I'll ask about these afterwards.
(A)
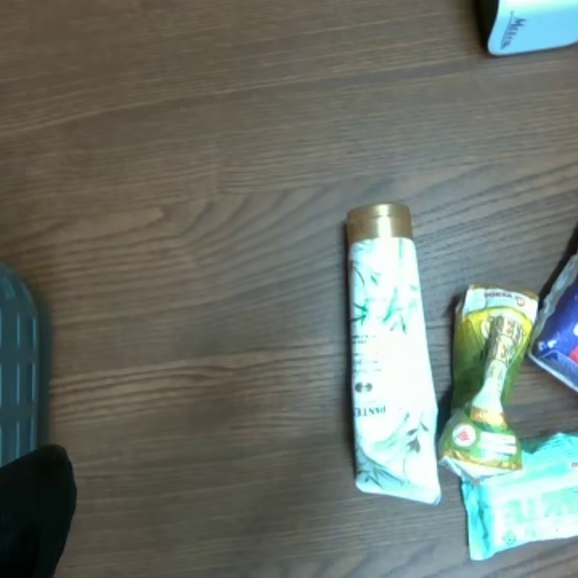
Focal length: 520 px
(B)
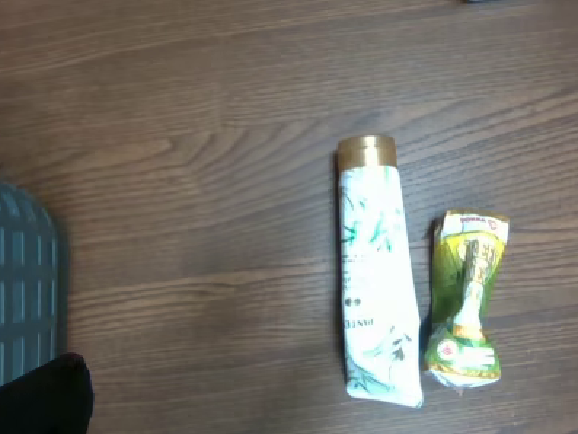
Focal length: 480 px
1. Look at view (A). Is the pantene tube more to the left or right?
right
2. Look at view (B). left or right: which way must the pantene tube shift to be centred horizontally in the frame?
left
